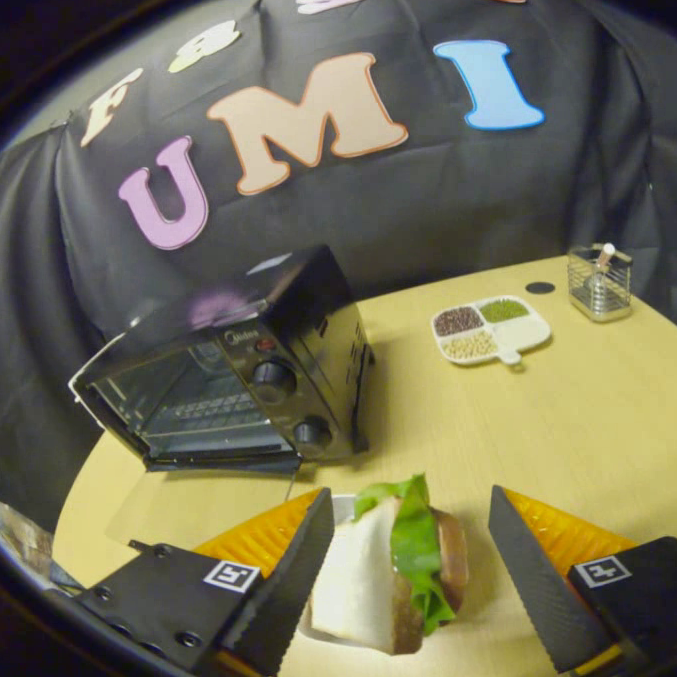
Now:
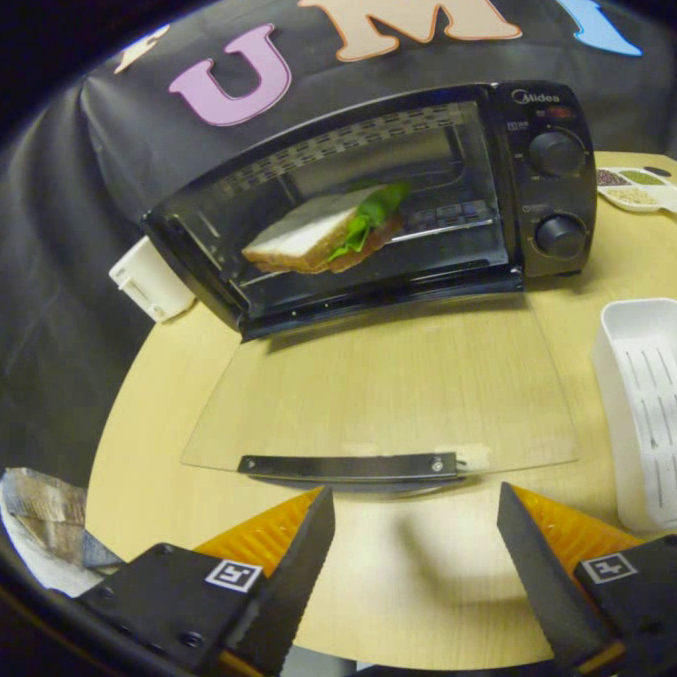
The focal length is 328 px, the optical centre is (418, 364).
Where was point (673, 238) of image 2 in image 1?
[494, 395]
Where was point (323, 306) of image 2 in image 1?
[191, 459]
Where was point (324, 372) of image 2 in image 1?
[190, 506]
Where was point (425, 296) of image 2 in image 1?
[242, 467]
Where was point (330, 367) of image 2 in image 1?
[194, 504]
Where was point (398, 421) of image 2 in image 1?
hidden
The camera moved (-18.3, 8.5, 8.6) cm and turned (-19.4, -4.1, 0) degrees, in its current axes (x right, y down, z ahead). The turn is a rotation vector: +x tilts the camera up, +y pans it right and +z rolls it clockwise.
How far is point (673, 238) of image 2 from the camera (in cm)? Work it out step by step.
Match in image 1: (494, 395)
Lens distortion: too large to triangulate
Depth by eye ~ 26.7 cm
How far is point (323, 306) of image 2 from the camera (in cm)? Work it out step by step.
Match in image 1: (191, 459)
Lens distortion: too large to triangulate
Depth by eye ~ 30.0 cm
